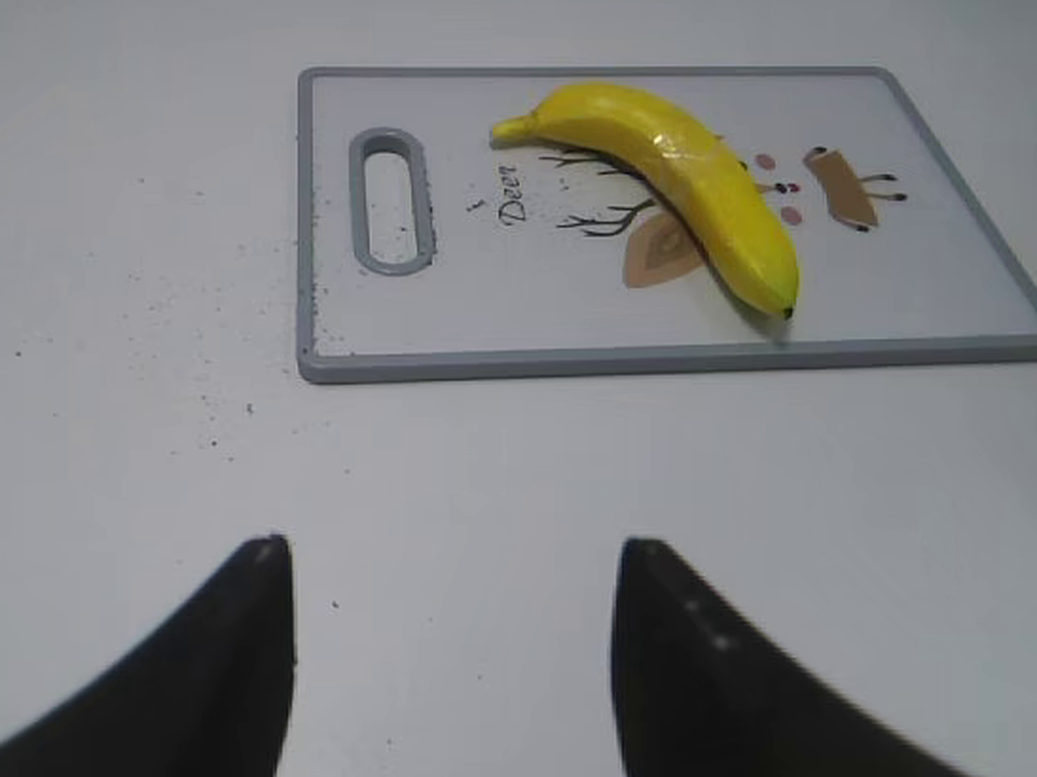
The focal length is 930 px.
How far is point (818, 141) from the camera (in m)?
0.518
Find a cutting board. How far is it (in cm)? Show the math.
Location: (964, 218)
Endpoints: (300, 225), (994, 225)
Span in the image = 994 − 300 = 694 px
True span ≈ 35.4 cm
Distance = focal length × true span ÷ span in the image = 930 × 35.4 ÷ 694 = 47.4 cm
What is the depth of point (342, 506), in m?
0.373
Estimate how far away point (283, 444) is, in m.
0.390
